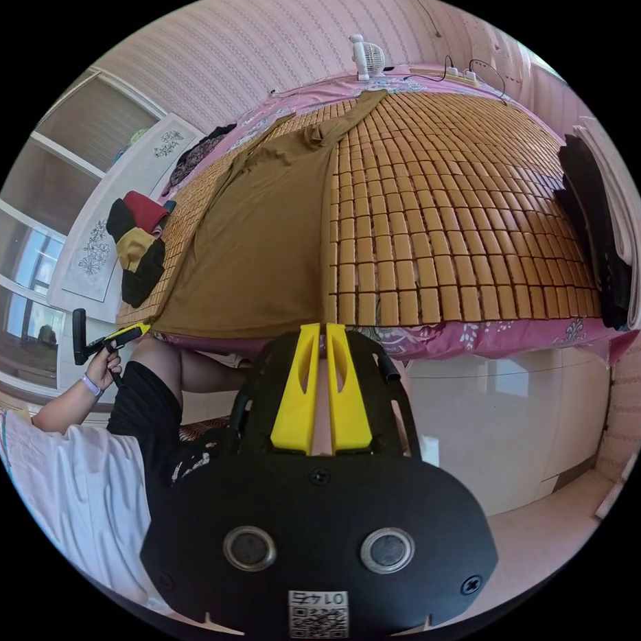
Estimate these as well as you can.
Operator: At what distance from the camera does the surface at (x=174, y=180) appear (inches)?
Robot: 31.6 in.
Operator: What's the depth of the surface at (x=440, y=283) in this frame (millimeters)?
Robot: 170 mm.
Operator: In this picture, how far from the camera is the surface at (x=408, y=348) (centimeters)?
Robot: 20.1 cm.
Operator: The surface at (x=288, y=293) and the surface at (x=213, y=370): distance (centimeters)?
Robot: 45.3 cm.
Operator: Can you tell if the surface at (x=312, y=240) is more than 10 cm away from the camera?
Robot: Yes.
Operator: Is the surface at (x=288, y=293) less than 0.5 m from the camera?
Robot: Yes.
